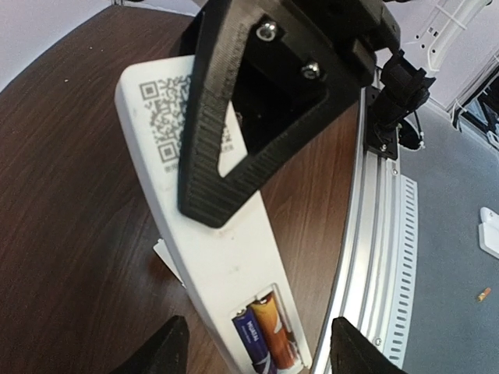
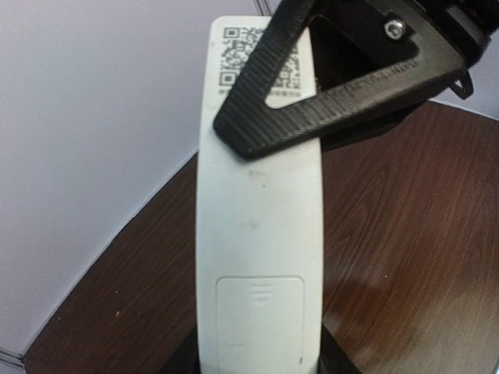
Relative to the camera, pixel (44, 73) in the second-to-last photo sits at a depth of 37.6 cm.
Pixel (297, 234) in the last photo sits 7.0 cm from the camera.
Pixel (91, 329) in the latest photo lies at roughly 40.4 cm from the camera.
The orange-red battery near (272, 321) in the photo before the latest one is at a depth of 9.8 cm.
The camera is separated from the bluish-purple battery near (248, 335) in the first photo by 9.1 cm.
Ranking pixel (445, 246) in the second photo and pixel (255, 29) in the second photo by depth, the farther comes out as pixel (445, 246) in the second photo.
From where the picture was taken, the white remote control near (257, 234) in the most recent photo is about 7.0 cm away.
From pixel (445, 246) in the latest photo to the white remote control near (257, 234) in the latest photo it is 35.3 cm.
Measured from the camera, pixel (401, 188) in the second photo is 38.1 cm away.
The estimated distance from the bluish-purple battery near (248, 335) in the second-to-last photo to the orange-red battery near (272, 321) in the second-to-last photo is 1.3 cm.
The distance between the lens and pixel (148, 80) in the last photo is 52.1 cm.
